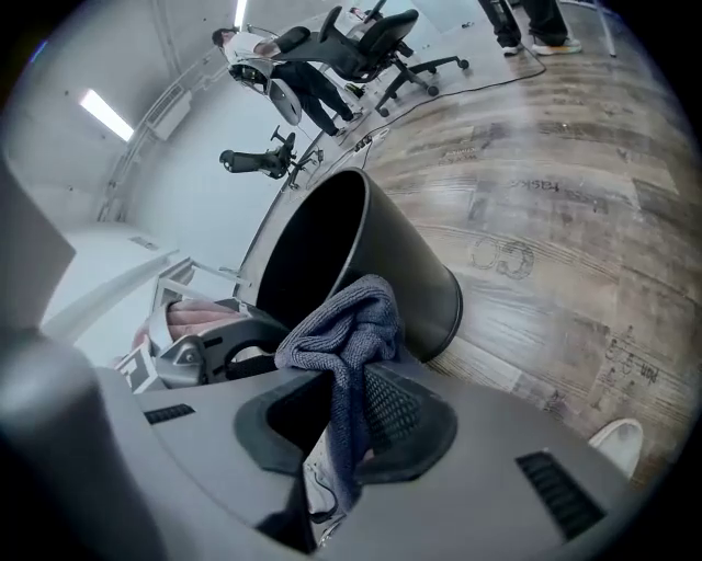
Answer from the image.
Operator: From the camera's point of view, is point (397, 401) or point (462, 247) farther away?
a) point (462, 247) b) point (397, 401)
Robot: a)
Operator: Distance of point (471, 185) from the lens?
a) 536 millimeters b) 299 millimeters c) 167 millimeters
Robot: b)
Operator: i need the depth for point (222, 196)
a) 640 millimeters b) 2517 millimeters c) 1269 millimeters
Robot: b)
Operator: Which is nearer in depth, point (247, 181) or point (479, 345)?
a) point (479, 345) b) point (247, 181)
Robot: a)
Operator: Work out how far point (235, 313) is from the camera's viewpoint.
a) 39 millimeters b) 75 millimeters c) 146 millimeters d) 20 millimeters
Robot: c)
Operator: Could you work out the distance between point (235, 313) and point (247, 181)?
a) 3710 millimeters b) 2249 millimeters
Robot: a)
